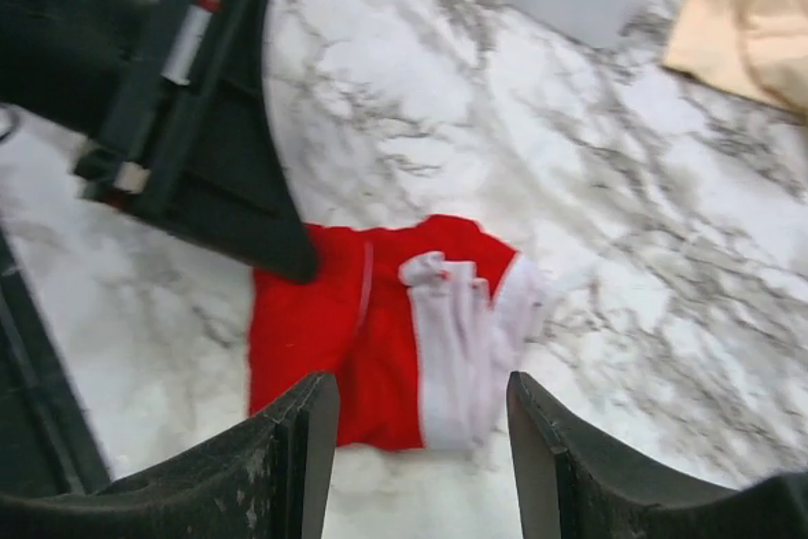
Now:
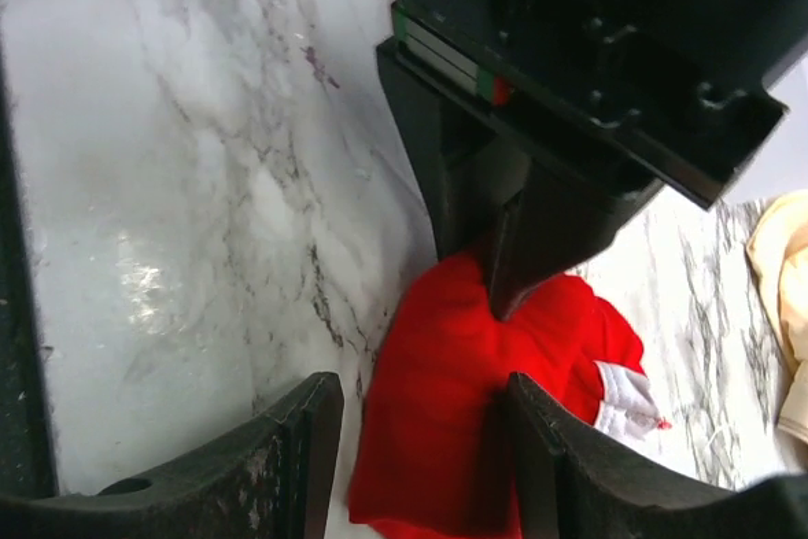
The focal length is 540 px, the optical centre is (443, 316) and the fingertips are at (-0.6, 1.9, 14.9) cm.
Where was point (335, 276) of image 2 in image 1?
[214, 314]
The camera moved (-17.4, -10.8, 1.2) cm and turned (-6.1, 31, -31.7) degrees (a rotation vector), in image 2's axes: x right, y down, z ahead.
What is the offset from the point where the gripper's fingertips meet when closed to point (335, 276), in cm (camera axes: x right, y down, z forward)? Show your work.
In image 1: (214, 314)
Lens distortion: small
Without the rotation = (214, 314) rotated by (6.1, -31, 31.7) degrees = (-202, -58)
Shift in x = -202 - 335 = -537 px
Pixels from centre = -202 - 443 = -645 px
Depth = (focal length · move right - pixels from centre · move ahead) / shift = (540 · (-17.4) - (-645) · 1.2) / (-537) = (-9396 - (-774)) / (-537) = -8622 / (-537) = 16.1 cm
Right of the camera = (x - centre x) · depth / focal length = (335 - 443) · 16.1 / 540 = -3.2 cm
Down from the camera = (y - centre y) · depth / focal length = (276 - 316) · 16.1 / 540 = -1.2 cm
Offset = (right, down, depth) - fingertips = (-3.2, -1.2, 16.1) - (-0.6, 1.9, 14.9) = (-2.6, -3.1, 1.2) cm
Would closing now pinch that exact spot? no
